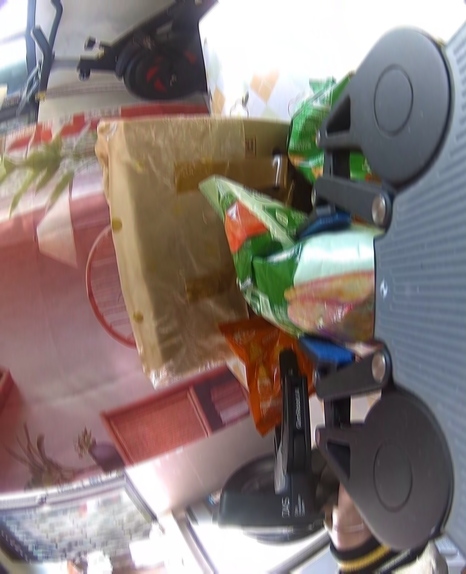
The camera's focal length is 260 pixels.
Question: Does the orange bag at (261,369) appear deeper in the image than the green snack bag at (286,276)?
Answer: yes

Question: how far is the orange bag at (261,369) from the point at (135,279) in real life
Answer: approx. 15.1 cm

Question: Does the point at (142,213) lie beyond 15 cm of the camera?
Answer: yes

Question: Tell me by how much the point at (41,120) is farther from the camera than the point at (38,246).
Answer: approx. 26.1 cm

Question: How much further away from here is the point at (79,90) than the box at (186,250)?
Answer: approx. 73.1 cm

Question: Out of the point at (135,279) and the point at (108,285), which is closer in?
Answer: the point at (135,279)

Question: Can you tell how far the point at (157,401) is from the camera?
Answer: approx. 74.4 cm

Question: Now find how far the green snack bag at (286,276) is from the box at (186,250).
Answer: approx. 16.3 cm

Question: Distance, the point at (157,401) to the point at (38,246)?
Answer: approx. 61.5 cm

